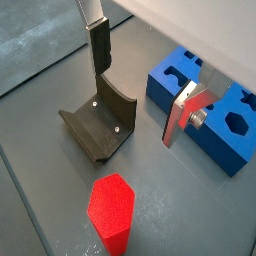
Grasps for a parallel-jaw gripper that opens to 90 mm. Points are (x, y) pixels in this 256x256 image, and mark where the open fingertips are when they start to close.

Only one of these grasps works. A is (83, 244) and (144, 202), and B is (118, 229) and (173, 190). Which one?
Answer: A

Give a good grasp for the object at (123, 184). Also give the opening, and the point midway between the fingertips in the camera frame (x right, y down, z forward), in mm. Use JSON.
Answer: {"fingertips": [[81, 226], [143, 204]], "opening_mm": 62, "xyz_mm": [-11, 64, 152]}

